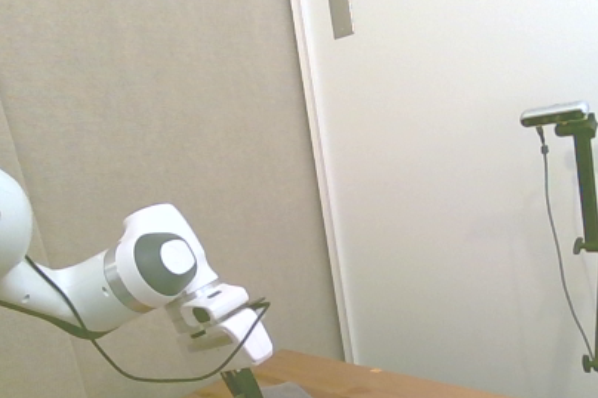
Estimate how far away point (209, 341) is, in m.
0.849
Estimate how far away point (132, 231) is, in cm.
75.3
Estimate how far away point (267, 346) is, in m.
0.797
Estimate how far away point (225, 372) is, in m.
0.870
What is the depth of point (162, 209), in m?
0.797
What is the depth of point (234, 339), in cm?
79.4
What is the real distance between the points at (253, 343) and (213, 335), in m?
0.081
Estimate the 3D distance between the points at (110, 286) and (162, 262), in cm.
6.9
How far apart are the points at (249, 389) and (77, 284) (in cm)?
27.5
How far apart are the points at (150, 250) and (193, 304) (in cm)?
11.3
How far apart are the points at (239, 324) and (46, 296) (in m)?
0.229
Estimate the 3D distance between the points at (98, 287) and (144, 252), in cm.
7.4
